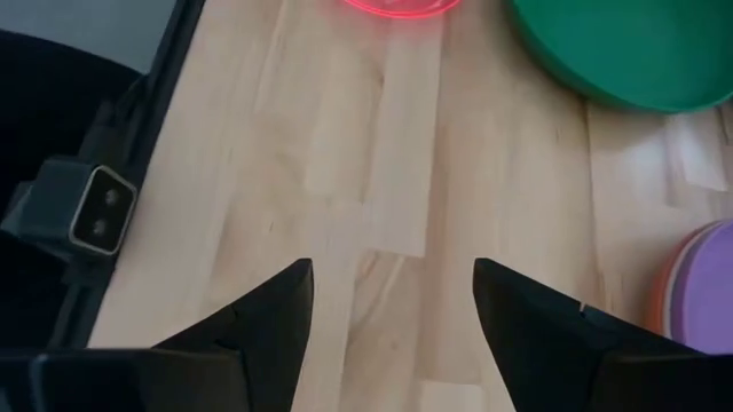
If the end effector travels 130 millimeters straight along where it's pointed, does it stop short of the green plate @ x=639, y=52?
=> yes
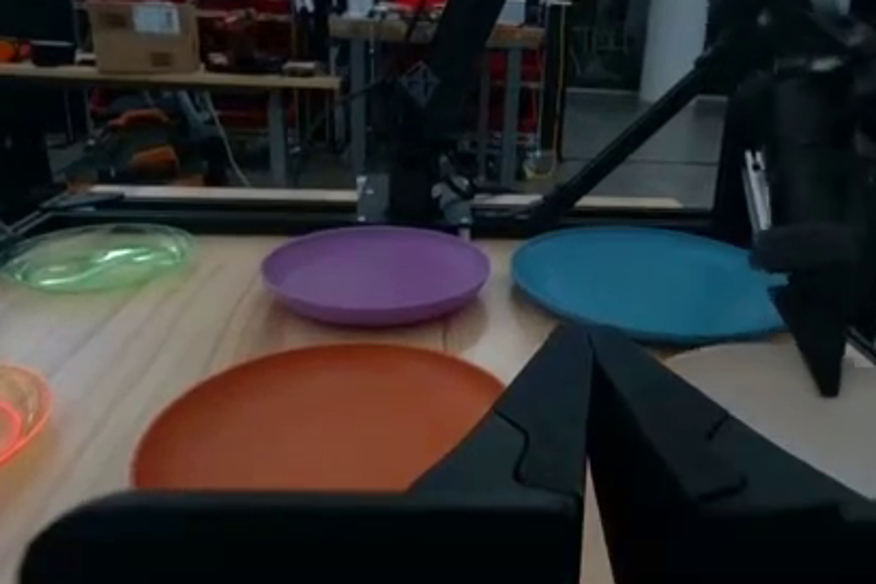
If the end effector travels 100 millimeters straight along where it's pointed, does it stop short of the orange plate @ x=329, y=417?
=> yes
